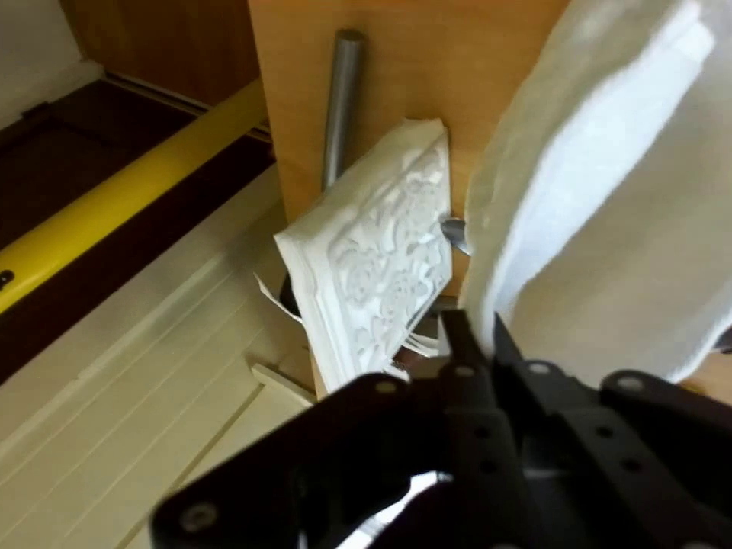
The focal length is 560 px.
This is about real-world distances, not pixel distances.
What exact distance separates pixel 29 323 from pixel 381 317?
1.129 m

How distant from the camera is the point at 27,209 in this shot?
5.043ft

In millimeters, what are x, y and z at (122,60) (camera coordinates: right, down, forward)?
(-820, -721, 1902)

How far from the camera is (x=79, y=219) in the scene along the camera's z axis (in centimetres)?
74.5

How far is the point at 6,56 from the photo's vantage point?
5.725 feet

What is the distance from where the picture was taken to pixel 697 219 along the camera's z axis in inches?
7.31

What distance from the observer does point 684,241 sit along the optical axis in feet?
0.613

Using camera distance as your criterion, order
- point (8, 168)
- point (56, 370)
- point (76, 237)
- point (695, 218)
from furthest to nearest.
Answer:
1. point (8, 168)
2. point (56, 370)
3. point (76, 237)
4. point (695, 218)

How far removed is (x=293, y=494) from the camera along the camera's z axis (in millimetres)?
92

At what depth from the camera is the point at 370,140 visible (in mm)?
490

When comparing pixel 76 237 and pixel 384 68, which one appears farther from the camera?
pixel 76 237

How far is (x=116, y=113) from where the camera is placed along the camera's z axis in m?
1.833

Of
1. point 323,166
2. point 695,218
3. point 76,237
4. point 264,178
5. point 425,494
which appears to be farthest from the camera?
point 264,178

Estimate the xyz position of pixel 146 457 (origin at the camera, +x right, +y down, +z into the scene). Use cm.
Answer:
(-41.8, 35.0, 107.2)

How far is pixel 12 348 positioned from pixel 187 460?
1.610ft

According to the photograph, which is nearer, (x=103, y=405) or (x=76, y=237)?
(x=76, y=237)

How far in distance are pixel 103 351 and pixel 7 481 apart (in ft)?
0.883

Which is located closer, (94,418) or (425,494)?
(425,494)

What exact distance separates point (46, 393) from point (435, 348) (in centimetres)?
87.8

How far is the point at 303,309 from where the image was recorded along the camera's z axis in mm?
401

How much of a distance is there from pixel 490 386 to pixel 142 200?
2.551 ft

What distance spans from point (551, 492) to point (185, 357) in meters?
1.156

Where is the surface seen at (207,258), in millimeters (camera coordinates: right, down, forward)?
(-342, -35, 1211)
